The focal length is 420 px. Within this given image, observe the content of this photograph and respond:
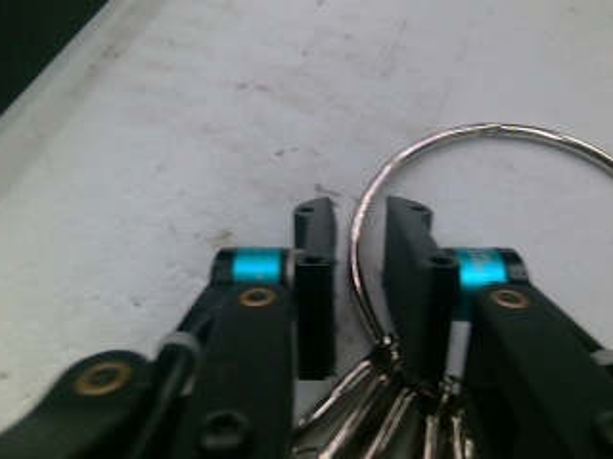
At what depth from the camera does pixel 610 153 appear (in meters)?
0.117

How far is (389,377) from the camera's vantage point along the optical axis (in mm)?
86

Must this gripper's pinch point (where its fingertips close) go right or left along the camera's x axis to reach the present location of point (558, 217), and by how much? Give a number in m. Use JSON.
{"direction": "right", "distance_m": 0.054}

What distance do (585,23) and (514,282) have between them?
0.396 feet

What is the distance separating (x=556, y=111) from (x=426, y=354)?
0.095 meters

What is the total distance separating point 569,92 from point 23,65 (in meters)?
0.182

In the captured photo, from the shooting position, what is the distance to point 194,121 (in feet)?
0.446

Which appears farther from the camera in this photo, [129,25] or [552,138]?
[129,25]

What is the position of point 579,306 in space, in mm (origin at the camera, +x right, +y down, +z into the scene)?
(68, 19, 100)

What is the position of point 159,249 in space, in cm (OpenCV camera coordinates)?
(-4.1, 0.6, 11.7)

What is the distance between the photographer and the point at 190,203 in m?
0.123

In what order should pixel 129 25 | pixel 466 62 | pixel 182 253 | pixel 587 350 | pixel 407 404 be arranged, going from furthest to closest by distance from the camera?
1. pixel 129 25
2. pixel 466 62
3. pixel 182 253
4. pixel 407 404
5. pixel 587 350

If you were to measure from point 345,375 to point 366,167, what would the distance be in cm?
6.1

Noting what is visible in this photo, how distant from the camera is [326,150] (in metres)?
0.127

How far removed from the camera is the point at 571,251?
106 mm

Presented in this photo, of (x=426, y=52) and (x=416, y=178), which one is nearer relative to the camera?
(x=416, y=178)

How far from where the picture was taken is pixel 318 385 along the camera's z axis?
3.46 inches

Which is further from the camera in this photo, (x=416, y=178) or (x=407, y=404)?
(x=416, y=178)

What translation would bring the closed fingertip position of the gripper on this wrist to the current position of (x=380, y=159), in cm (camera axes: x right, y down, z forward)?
(0.8, -2.7, 1.2)

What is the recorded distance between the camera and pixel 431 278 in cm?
7.2

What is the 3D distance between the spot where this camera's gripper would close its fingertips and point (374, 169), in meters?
0.027

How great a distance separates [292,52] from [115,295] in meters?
0.098

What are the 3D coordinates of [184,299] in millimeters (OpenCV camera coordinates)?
(-32, 18, 110)

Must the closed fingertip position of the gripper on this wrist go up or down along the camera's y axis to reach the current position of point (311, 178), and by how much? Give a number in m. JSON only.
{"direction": "up", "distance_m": 0.021}

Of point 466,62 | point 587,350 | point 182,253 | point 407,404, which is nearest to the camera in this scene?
point 587,350

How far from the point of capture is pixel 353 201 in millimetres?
118

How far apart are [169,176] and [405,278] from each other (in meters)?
0.080
